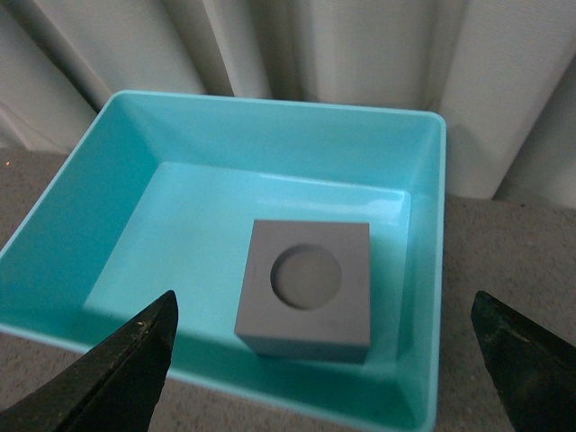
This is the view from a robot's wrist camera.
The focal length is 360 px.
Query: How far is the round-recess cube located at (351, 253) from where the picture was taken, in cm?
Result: 26.1 centimetres
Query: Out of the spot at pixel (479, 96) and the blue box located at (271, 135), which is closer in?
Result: the spot at pixel (479, 96)
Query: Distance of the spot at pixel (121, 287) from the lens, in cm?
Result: 35.9 centimetres
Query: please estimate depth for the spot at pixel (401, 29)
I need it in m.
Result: 0.267 metres
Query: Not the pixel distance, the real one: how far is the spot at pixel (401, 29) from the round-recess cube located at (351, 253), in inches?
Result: 6.8 inches
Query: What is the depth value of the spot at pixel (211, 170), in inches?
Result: 16.7 inches
